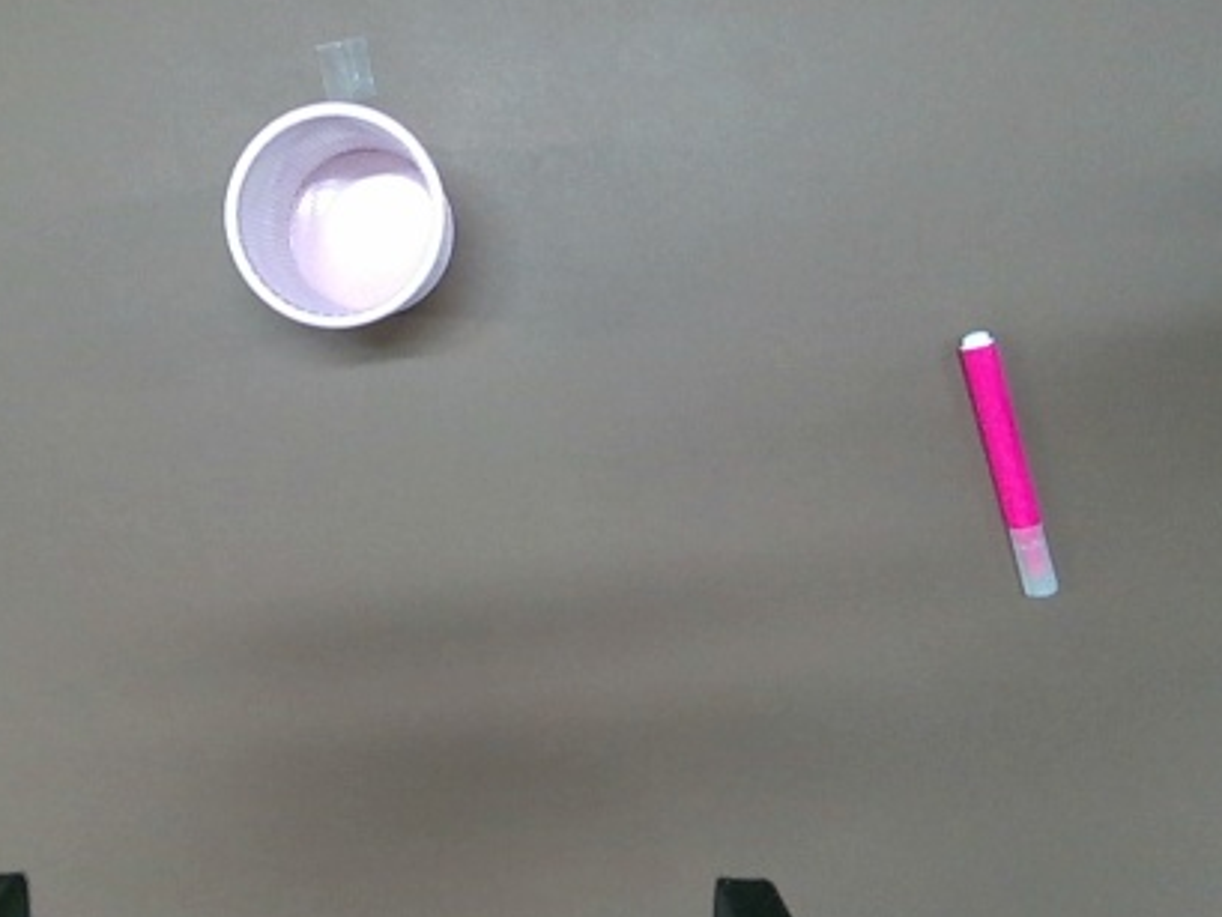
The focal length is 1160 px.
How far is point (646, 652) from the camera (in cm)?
58.1
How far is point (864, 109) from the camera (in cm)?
54.0
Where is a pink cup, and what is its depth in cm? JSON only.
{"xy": [342, 219], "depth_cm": 55.6}
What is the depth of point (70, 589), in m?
0.59
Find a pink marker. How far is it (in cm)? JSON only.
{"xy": [1005, 464], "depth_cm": 55.1}
